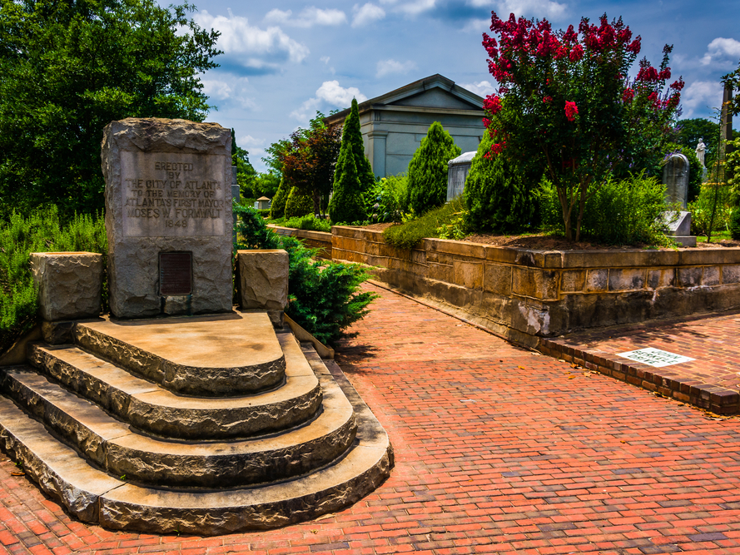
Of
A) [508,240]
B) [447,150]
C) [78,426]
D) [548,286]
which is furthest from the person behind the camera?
[447,150]

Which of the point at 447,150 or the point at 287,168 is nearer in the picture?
the point at 447,150

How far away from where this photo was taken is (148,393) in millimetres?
4078

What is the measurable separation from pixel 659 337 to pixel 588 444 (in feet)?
11.6

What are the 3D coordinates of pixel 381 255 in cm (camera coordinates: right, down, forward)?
(26, -51, 1280)

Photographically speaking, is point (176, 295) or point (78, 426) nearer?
point (78, 426)

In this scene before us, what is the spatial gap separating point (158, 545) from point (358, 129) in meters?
16.8

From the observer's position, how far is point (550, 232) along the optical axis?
8.95m

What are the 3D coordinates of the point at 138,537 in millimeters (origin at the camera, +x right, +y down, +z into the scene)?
(-1356, 1526, 3260)

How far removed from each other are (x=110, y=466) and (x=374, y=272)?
9.64 m

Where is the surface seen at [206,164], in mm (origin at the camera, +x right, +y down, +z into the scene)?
(-1750, -1215, 5982)

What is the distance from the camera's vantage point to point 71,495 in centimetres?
347

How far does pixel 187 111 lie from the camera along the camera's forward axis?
11095 millimetres

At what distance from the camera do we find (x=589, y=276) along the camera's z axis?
7615mm

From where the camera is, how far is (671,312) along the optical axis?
8.41 meters

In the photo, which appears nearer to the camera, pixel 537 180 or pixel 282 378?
pixel 282 378

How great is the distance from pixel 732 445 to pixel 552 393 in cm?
163

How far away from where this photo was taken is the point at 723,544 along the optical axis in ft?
10.7

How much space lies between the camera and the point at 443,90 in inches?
984

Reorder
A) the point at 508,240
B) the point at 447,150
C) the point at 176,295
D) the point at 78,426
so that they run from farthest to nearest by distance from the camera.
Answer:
the point at 447,150 > the point at 508,240 > the point at 176,295 > the point at 78,426

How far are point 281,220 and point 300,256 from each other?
17.8m

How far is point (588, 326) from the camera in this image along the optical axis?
25.4 ft

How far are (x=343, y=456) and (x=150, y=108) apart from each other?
359 inches
